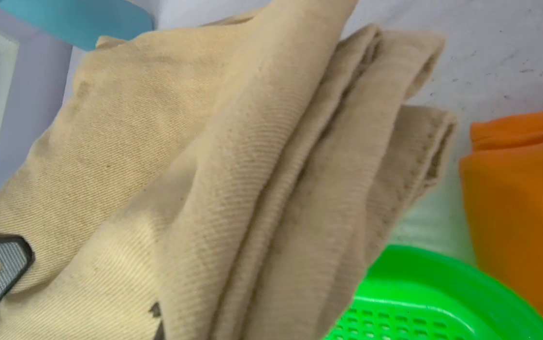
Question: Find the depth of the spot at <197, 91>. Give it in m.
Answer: 0.201 m

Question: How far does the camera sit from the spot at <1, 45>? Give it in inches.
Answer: 18.6 in

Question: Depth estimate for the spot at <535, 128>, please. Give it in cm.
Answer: 22.1 cm

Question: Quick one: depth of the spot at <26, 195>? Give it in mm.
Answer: 192 mm

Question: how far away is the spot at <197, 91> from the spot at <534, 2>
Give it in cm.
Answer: 24.2 cm

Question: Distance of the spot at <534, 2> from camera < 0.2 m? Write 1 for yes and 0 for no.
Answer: 0

